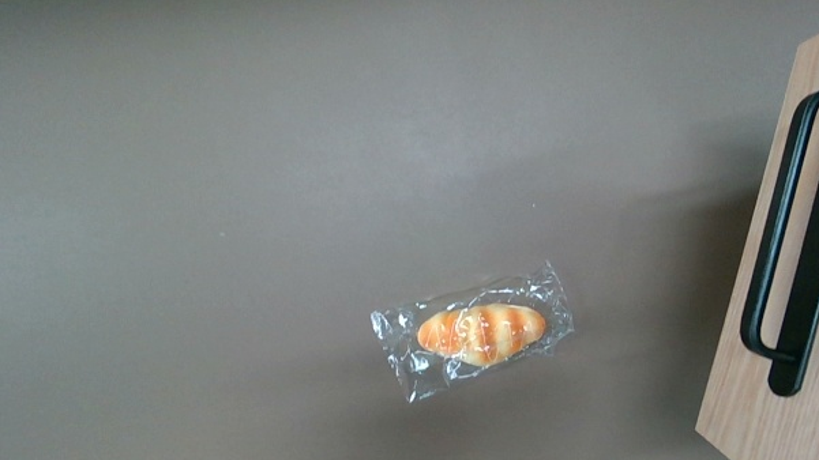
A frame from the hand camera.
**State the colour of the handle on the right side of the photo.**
Black

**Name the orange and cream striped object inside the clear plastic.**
A bread roll, possibly a toy one

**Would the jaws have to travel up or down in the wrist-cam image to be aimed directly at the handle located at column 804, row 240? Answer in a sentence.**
In the wrist camera frame, the gripper points at the handle located at column 804, row 240 by going up.

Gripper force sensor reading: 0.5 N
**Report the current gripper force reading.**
The gripper force reading is 0.5 N.

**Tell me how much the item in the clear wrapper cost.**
I can't tell its price from a photo.

